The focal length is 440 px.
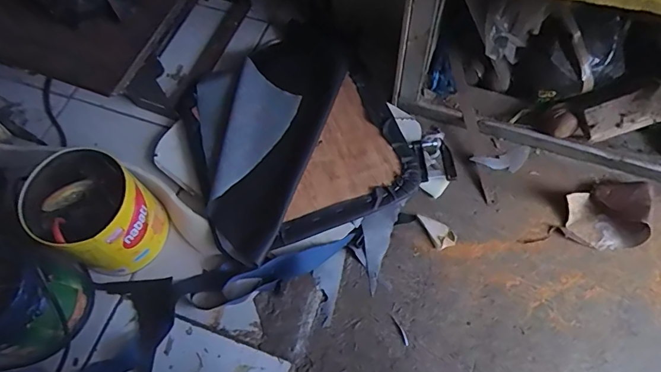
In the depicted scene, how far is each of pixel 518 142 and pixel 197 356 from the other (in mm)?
639

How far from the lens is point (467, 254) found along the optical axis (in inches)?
28.10

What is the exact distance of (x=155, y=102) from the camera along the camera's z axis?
0.736 m

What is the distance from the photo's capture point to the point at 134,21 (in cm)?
61.1

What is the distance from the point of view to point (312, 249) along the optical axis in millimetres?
682

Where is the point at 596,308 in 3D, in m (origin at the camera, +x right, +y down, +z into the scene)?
(0.404, 0.185, 0.670)

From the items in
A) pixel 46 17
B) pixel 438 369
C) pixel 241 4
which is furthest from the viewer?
pixel 241 4

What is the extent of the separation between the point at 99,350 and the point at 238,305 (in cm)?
20.5

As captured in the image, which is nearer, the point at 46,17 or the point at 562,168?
the point at 46,17

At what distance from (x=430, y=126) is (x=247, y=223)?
382mm

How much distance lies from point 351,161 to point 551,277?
0.362 m

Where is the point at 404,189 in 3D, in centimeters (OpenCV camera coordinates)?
(11.9, 0.6, 70.3)

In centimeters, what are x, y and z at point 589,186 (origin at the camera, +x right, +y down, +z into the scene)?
(44.2, 0.1, 75.4)

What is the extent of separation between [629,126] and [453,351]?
0.459 metres

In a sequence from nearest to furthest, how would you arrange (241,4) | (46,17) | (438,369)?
1. (46,17)
2. (438,369)
3. (241,4)

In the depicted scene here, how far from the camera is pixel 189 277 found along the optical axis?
69.0cm

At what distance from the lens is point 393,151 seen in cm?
72.3

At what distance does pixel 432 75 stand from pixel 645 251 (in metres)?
0.455

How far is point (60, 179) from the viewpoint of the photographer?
60.3 centimetres

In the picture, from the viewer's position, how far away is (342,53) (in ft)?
2.702

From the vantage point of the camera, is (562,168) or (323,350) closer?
(323,350)

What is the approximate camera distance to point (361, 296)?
69.5 cm
